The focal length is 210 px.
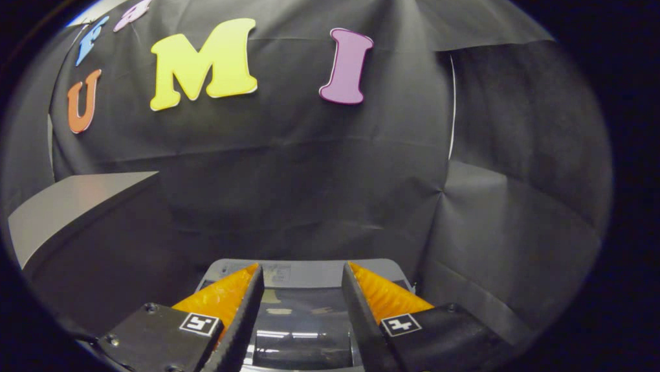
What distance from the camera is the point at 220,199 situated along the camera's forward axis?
0.65 m

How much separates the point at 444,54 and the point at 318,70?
1.427 ft

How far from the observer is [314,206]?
74.0cm

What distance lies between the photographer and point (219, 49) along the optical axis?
1.376ft

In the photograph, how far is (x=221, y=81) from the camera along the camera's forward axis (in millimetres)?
474

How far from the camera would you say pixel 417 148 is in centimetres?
60.3

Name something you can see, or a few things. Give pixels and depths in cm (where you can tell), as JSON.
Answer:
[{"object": "desk", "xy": [75, 205]}, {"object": "booth", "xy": [301, 176], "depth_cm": 68.2}, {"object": "dark glossy lid", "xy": [301, 338]}, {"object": "machine", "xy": [301, 271], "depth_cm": 31.6}]

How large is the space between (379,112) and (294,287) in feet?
2.00

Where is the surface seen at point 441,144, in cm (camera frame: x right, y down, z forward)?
(34.3, -14.3, 55.7)

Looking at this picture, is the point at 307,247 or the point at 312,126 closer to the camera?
the point at 312,126

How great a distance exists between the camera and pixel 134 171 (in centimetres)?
51.6

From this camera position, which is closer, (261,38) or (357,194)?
(261,38)

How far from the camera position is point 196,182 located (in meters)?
0.60

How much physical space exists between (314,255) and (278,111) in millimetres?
653

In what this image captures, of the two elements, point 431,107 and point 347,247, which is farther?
point 347,247

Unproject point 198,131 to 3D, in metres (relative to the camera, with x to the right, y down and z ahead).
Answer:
(-0.402, -0.195, 0.534)

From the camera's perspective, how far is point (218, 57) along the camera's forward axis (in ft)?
1.41

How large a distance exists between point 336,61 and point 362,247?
77.4cm
